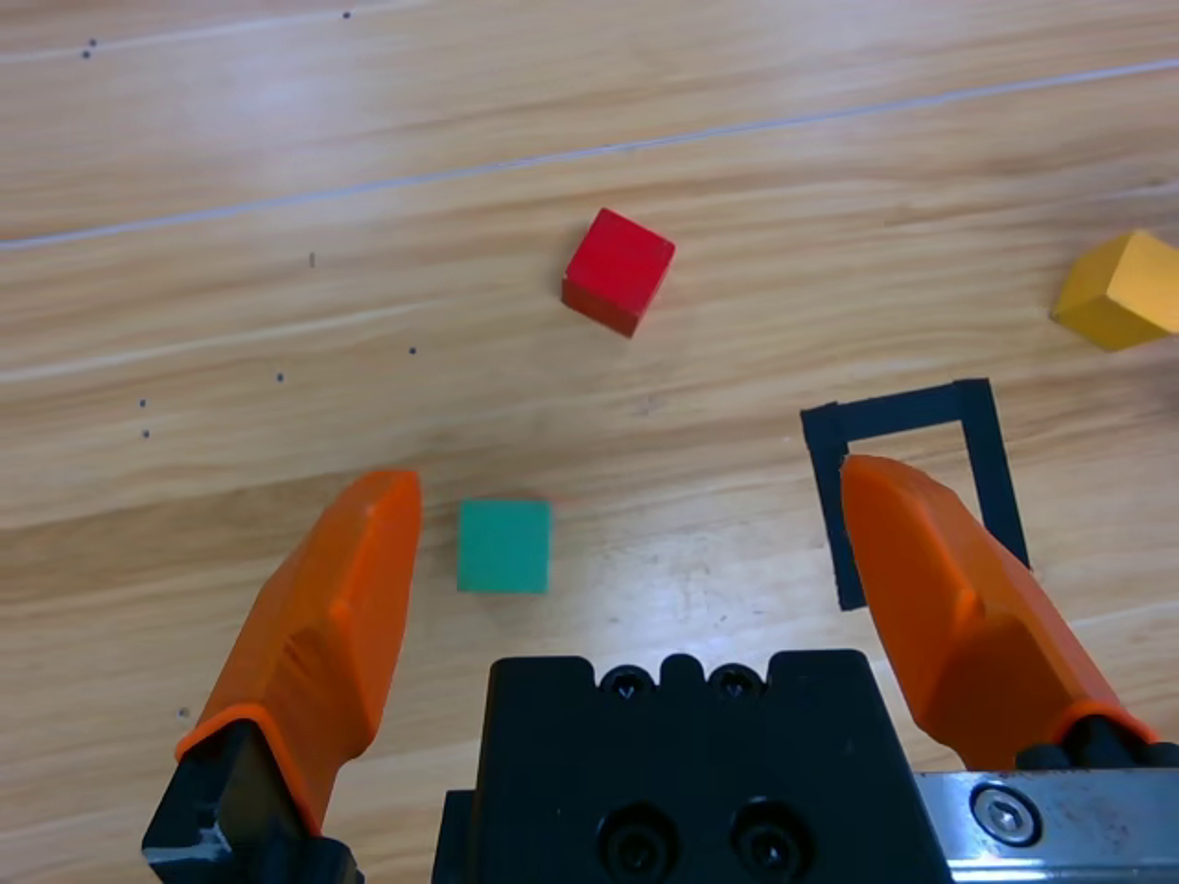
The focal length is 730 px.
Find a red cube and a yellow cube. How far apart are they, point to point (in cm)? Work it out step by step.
Red cube: pixel (619, 266), depth ≈ 33.4 cm
Yellow cube: pixel (1119, 299), depth ≈ 34.0 cm
Gap in the image plane ≈ 23.8 cm
Depth gap = 34.0 − 33.4 = 0.6 cm
Distance = √(gap in the image plane² + depth gap²) = √(23.8² + 0.6²) = 23.8 cm
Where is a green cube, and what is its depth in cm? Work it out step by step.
Pixel: (501, 533)
Opposite edges: (504, 501), (504, 592)
Span in pixels = 592 − 501 = 91 px
Physical span ≈ 3.9 cm
Depth = focal length × physical span / span in pixels = 730 × 3.9 / 91 = 31.3 cm
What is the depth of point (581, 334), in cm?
37.1
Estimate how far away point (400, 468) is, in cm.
36.1
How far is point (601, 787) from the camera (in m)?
0.068
